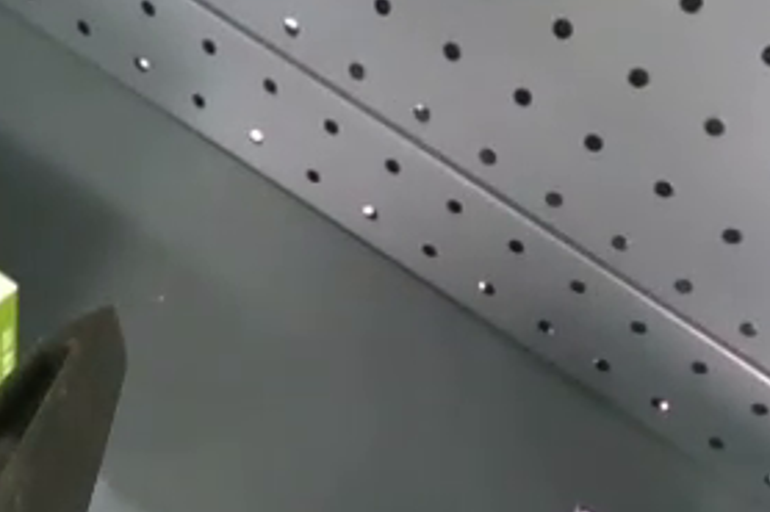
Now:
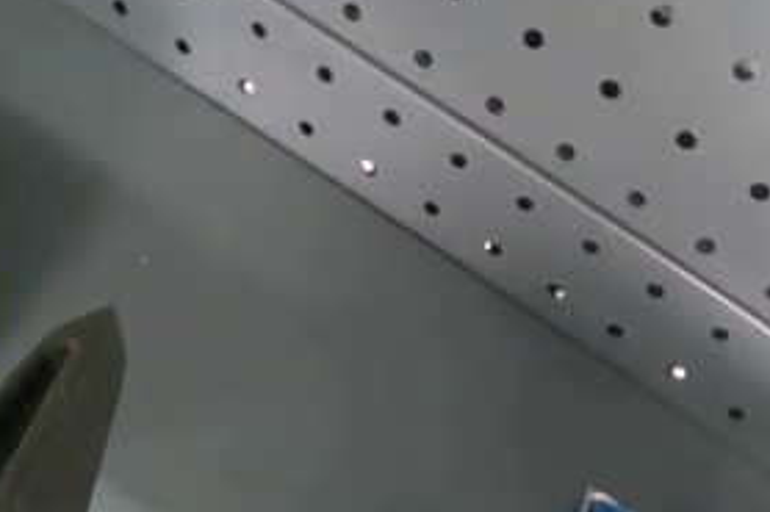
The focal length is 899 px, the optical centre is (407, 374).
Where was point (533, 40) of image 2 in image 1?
[522, 98]
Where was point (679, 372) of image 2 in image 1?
[663, 404]
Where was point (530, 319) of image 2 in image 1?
[522, 355]
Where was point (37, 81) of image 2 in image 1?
[63, 132]
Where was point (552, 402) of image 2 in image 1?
[543, 432]
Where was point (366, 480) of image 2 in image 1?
[369, 503]
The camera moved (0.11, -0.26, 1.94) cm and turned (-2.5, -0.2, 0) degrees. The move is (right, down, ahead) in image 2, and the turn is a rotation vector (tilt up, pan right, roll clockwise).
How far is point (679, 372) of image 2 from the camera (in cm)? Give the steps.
Same point in image 1: (663, 404)
Lens distortion: small
Corrected for the turn = (663, 404) rotated by (2.5, 0.2, 0) degrees = (666, 365)
Shift in x = 666 − 679 = -13 px
Pixels from centre = 666 − 407 = 259 px
Depth = (focal length × move right − pixels from centre × move ahead) ÷ shift = (899 × 0.11 − 259 × 1.94) ÷ (-13) = (98.89 − 502.46) ÷ (-13) = -403.57 ÷ (-13) = 31.0 cm
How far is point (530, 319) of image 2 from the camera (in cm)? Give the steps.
Same point in image 1: (522, 355)
Lens distortion: small
Corrected for the turn = (522, 355) rotated by (2.5, 0.2, 0) degrees = (525, 316)
Shift in x = 525 − 530 = -5 px, too small to triangulate
Depth by eye ≈ 31.2 cm
